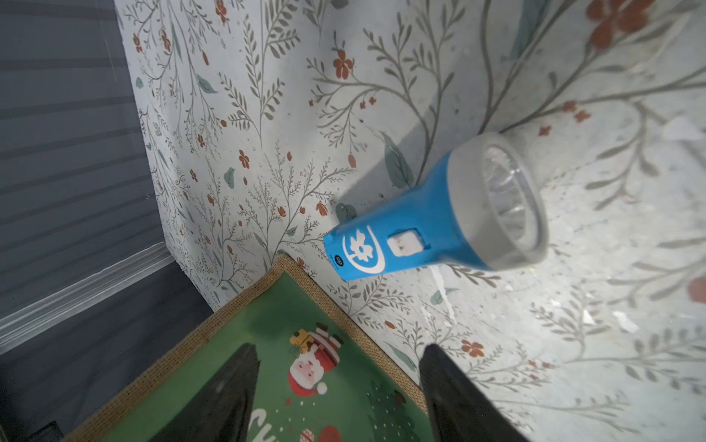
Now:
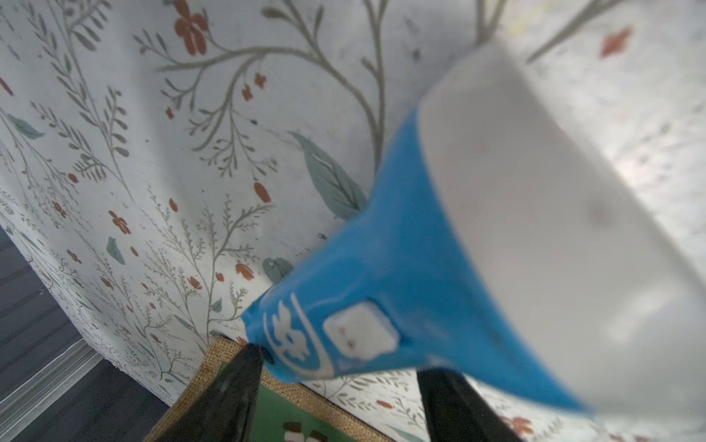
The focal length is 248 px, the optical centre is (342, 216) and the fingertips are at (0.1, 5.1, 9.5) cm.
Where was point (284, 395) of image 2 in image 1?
[320, 306]
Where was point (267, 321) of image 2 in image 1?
[346, 240]
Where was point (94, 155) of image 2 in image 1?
[247, 113]
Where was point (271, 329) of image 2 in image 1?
[348, 244]
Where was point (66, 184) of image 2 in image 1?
[215, 126]
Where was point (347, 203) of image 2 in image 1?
[402, 178]
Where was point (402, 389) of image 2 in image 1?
[405, 313]
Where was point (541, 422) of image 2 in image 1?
[489, 347]
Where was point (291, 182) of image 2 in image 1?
[371, 159]
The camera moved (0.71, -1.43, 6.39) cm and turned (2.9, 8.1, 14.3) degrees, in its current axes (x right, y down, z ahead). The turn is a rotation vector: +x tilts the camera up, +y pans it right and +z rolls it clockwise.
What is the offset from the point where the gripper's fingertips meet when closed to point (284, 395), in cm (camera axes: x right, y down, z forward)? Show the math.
Match in image 1: (320, 306)
Lens distortion: small
With the camera's turn undone = (320, 306) rotated by (-2.9, -8.1, -14.3) degrees = (309, 329)
Disparity in y = 329 - 395 = -66 px
Pixels from centre = 329 - 216 = 113 px
Depth = (focal length * move down - pixels from centre * move ahead) / disparity = (248 * (-1.43) - 113 * 6.39) / (-66) = (-354.64 - 722.07) / (-66) = -1076.71 / (-66) = 16.3 cm
Right of the camera: about -3.8 cm
Down from the camera: about 10.9 cm
Offset = (right, down, depth) - fingertips = (-3.8, 10.9, 16.3) - (0.1, 5.1, 9.5) = (-3.9, 5.8, 6.8) cm
Between the fingers? no
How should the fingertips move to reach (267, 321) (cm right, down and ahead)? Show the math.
Match in image 1: (346, 240)
Lens distortion: small
With the camera's turn undone = (346, 240) rotated by (-2.9, -8.1, -14.3) degrees = (319, 255)
Disparity in y = 255 - 321 = -66 px
Pixels from centre = 255 - 216 = 39 px
Depth = (focal length * move down - pixels from centre * move ahead) / disparity = (248 * (-1.43) - 39 * 6.39) / (-66) = (-354.64 - 249.21) / (-66) = -603.85 / (-66) = 9.1 cm
Right of the camera: about -2.8 cm
Down from the camera: about 3.6 cm
Offset = (right, down, depth) - fingertips = (-2.8, 3.6, 9.1) - (0.1, 5.1, 9.5) = (-2.9, -1.5, -0.4) cm
Between the fingers? maybe
